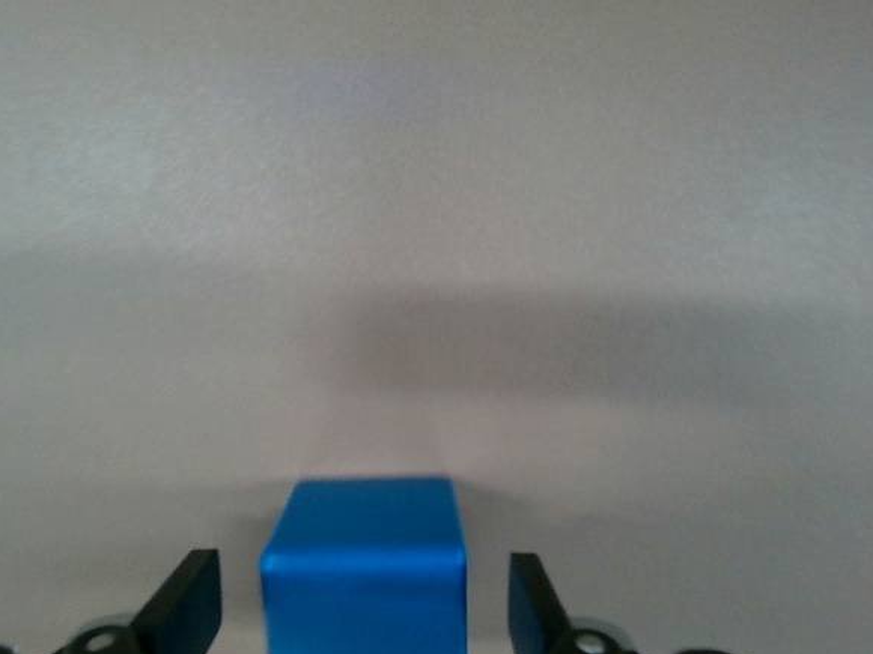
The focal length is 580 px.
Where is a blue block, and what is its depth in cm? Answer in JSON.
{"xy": [363, 603], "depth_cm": 14.1}
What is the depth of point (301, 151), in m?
0.165
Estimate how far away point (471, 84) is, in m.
0.161
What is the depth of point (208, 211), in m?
0.168
